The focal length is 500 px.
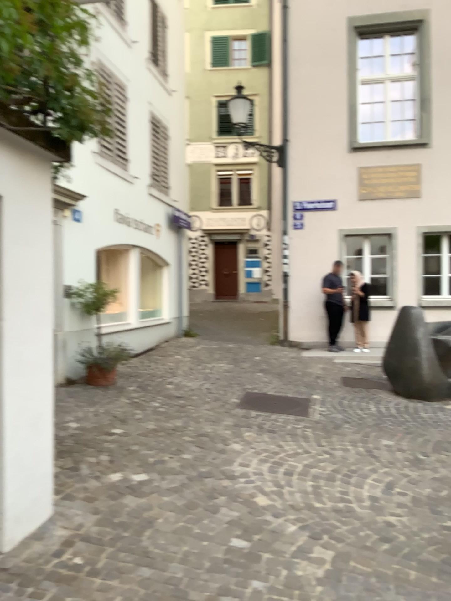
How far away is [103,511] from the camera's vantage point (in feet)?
9.84

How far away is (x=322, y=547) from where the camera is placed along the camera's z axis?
283 centimetres

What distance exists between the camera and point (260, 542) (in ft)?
9.23

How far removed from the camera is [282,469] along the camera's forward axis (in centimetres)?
391

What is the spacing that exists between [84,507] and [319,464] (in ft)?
6.38

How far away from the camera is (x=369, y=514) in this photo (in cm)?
332

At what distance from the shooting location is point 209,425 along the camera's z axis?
4840 mm

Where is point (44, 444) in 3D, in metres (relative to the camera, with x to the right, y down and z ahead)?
(-1.03, 0.82, 2.83)

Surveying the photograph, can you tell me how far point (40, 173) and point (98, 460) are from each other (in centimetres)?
217

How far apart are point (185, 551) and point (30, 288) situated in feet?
5.39

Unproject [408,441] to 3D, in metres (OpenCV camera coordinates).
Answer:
(1.78, 1.40, 4.86)

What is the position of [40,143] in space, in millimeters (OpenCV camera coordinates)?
(-1022, -853, 2725)

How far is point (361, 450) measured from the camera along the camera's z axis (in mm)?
4504

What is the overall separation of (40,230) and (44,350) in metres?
0.67

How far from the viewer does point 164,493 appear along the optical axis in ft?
10.9

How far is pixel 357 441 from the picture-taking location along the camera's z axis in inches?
187

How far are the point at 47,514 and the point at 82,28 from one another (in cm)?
271
